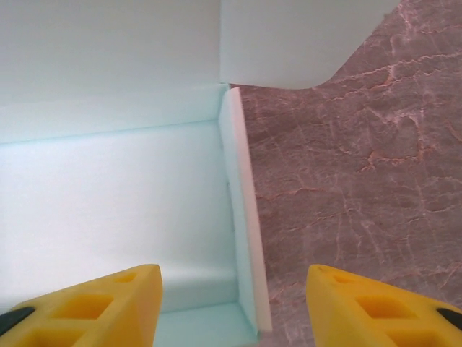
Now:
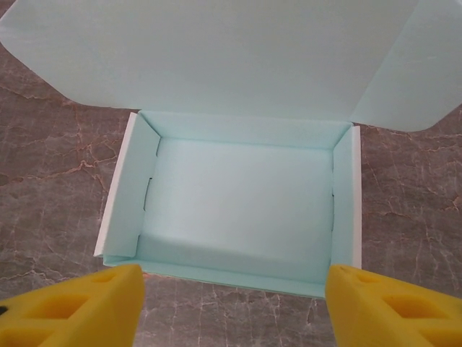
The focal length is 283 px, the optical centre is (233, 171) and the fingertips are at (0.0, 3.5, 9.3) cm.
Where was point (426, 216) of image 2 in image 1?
[341, 184]
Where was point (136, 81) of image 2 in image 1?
out of view
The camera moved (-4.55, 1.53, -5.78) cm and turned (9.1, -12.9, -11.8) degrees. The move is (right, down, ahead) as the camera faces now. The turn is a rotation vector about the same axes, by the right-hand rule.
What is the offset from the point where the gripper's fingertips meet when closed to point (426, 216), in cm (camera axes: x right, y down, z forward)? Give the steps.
Match in image 1: (341, 184)
Lens distortion: small
Without the rotation = (341, 184) rotated by (-9.1, 12.9, 11.8) degrees = (416, 267)
Disparity in y = 267 - 216 = 51 px
Pixels from centre = 267 - 171 = 96 px
Depth = (focal length × move down - pixels from centre × move ahead) / disparity = (283 × 1.53 - 96 × (-5.78)) / 51 = (432.99 - (-554.88)) / 51 = 987.87 / 51 = 19.4 cm
Right of the camera ≈ 13.4 cm
Down from the camera ≈ 3.1 cm
Offset = (right, down, depth) - fingertips = (13.4, 3.1, 19.4) - (0.0, 3.5, 9.3) = (13.4, -0.4, 10.1) cm
Between the fingers? no
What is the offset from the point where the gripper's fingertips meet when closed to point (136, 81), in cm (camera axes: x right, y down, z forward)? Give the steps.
Match in image 1: out of view, so can't triangulate
Estimated depth ≈ 15.9 cm
Right of the camera = (x - centre x) × depth / focal length = (136 - 233) × 15.9 / 283 = -5.4 cm
Down from the camera = (y - centre y) × depth / focal length = (81 - 171) × 15.9 / 283 = -5.1 cm
Offset = (right, down, depth) - fingertips = (-5.4, -5.1, 15.9) - (0.0, 3.5, 9.3) = (-5.4, -8.6, 6.6) cm
Between the fingers? no
